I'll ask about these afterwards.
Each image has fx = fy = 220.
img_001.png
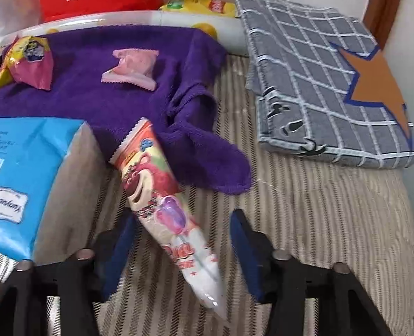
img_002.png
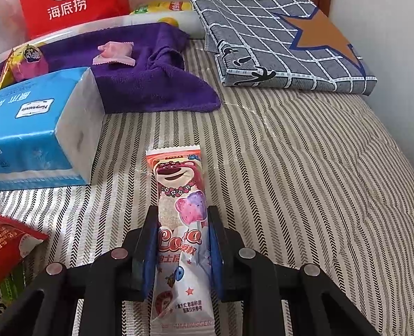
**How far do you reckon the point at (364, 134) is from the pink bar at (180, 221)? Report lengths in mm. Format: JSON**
{"value_mm": 227}

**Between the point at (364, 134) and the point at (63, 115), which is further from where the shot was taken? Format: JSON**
{"value": "point at (364, 134)"}

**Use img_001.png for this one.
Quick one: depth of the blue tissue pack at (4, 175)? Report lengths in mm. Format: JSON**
{"value_mm": 73}

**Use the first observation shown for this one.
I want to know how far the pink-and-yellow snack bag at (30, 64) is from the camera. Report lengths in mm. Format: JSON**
{"value_mm": 167}

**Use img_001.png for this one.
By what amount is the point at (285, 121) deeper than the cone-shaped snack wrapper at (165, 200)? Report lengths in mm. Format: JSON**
{"value_mm": 57}

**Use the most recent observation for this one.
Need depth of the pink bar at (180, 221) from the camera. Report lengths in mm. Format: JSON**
{"value_mm": 102}

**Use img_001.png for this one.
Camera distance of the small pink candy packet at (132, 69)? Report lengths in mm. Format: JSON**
{"value_mm": 192}

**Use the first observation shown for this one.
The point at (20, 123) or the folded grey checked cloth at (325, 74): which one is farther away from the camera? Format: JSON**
{"value": "folded grey checked cloth at (325, 74)"}

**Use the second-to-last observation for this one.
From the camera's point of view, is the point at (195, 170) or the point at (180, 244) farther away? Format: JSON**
{"value": "point at (195, 170)"}

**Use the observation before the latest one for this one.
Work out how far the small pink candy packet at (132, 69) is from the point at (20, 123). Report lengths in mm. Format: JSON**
{"value_mm": 130}

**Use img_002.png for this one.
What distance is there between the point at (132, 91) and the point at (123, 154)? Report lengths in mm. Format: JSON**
{"value_mm": 59}

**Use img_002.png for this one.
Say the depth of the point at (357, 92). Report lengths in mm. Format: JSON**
{"value_mm": 251}

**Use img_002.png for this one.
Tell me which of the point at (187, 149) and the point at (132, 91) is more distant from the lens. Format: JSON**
{"value": "point at (132, 91)"}

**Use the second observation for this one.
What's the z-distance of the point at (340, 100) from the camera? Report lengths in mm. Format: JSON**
{"value_mm": 240}

